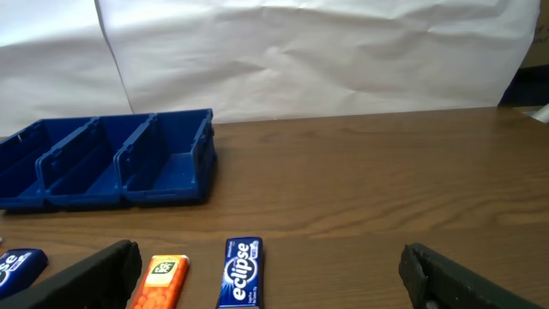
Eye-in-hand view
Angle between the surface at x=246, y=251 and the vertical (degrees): 87
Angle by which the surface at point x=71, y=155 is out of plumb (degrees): 1
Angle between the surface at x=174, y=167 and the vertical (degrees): 90
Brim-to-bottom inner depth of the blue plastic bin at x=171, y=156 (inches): 3.0
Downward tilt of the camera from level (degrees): 30
